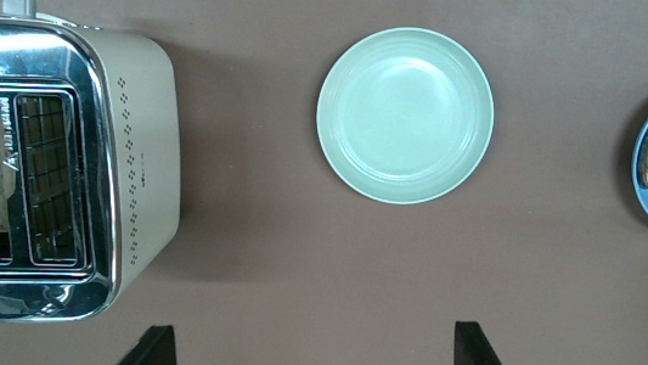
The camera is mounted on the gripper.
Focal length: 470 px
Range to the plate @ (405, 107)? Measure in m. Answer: The depth is 0.542 m.
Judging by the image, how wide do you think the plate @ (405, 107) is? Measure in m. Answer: I'd estimate 0.199 m.
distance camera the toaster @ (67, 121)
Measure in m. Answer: The toaster @ (67, 121) sits about 0.362 m away.
